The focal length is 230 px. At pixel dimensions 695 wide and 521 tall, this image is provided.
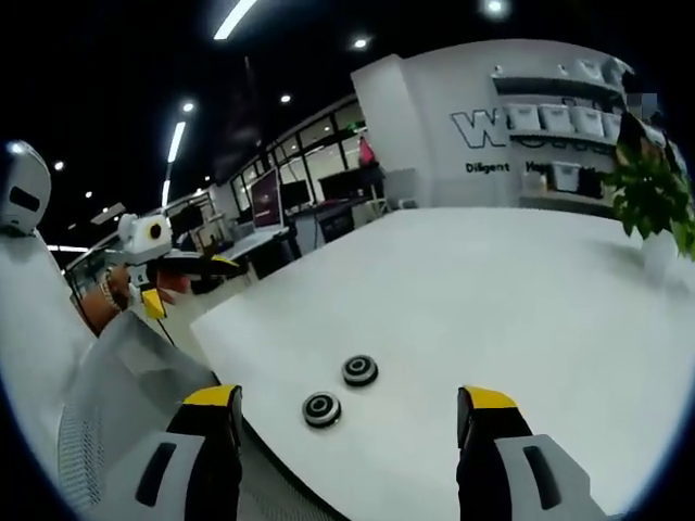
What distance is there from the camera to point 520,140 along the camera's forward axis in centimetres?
153.2

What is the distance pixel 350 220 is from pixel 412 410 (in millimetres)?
2439

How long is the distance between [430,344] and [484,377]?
93 mm

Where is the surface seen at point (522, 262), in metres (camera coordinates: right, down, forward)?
(0.391, -0.029, 0.415)

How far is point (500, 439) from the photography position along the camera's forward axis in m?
0.05

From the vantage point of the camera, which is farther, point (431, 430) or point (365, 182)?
point (365, 182)

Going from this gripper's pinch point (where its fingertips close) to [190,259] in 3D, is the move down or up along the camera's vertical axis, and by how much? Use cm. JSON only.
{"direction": "up", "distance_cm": 8.3}

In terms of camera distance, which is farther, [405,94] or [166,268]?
[405,94]

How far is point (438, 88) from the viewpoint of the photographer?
1720 mm

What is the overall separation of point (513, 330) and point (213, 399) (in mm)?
344

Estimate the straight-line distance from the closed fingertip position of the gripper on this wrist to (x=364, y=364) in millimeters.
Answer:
144

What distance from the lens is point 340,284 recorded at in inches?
21.06

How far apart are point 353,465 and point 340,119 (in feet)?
14.05

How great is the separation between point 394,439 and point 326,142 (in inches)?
172.69

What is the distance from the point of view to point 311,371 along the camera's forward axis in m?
0.30

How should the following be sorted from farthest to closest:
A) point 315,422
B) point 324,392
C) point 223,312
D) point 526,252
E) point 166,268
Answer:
point 223,312
point 526,252
point 166,268
point 324,392
point 315,422

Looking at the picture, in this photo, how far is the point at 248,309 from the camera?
527 mm

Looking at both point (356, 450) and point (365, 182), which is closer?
point (356, 450)

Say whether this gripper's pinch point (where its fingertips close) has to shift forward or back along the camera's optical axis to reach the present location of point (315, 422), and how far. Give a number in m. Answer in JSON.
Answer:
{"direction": "forward", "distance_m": 0.081}

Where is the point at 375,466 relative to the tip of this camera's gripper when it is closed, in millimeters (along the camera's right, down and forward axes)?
(19, 114, 30)

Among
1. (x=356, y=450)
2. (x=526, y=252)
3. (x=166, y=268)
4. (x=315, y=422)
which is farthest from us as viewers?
(x=526, y=252)

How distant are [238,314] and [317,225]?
1840 mm

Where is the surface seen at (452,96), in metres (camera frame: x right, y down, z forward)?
(1.077, -1.897, 1.702)

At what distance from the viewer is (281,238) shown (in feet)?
2.82

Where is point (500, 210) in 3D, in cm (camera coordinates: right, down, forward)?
(69.2, -30.1, 87.1)

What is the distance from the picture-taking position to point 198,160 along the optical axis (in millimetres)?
3255

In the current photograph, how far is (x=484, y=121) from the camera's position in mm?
1687
